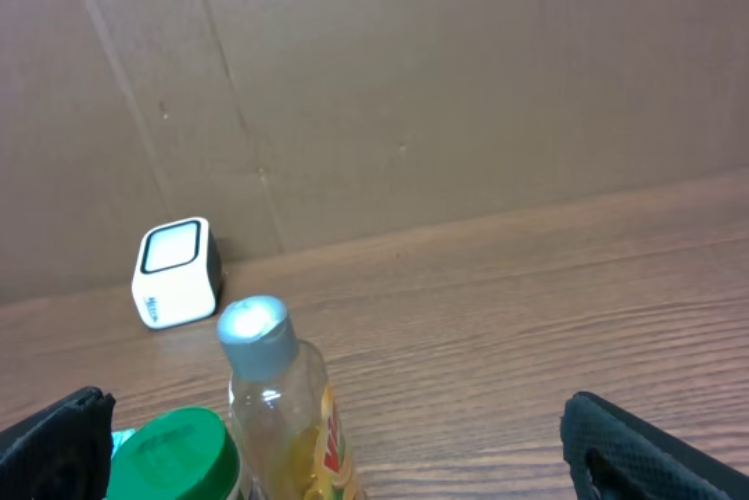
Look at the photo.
how far is the hand from the silver cap at the finger tips -> From the end effector fingertips to the silver cap it is 0.10 meters.
how far is the hand from the yellow bottle at the finger tips -> From the end effector fingertips to the yellow bottle it is 0.11 meters.
how far is the hand from the green-lidded jar at the finger tips -> From the end effector fingertips to the green-lidded jar it is 0.18 meters.
